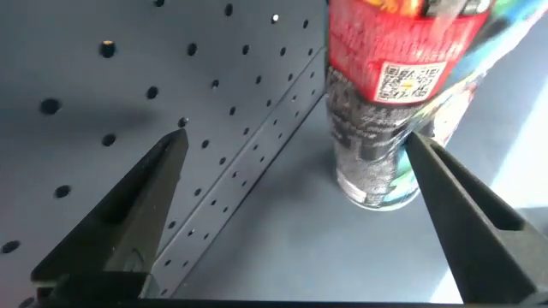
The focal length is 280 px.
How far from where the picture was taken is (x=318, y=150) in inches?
9.24

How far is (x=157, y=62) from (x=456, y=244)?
0.128 meters

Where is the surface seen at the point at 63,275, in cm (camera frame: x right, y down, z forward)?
(-4.6, 2.6, 6.2)

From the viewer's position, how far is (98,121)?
106mm

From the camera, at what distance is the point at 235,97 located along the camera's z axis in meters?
0.163

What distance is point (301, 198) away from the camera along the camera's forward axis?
0.222m

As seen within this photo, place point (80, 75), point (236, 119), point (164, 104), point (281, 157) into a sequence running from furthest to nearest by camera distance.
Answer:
point (281, 157) > point (236, 119) > point (164, 104) > point (80, 75)

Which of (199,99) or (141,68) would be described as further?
(199,99)

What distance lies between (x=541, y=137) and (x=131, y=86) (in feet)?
0.936

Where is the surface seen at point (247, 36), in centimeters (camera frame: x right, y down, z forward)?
(-1.3, -6.4, 14.7)

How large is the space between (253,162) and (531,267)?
0.561 ft

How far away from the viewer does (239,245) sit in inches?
8.48

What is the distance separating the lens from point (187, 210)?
182mm

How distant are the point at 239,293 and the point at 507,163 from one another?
22.2 cm

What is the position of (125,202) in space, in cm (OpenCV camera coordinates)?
(-4.4, 1.3, 8.3)

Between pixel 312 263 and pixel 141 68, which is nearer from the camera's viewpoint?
pixel 141 68

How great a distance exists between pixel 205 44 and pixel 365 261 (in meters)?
0.172

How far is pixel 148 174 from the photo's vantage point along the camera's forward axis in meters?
0.093

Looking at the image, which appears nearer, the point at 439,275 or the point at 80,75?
the point at 80,75

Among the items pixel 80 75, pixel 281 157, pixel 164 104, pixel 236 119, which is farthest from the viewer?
pixel 281 157

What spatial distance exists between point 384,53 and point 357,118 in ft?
0.116

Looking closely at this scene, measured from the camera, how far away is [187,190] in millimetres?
171

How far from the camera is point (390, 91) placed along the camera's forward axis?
0.097m
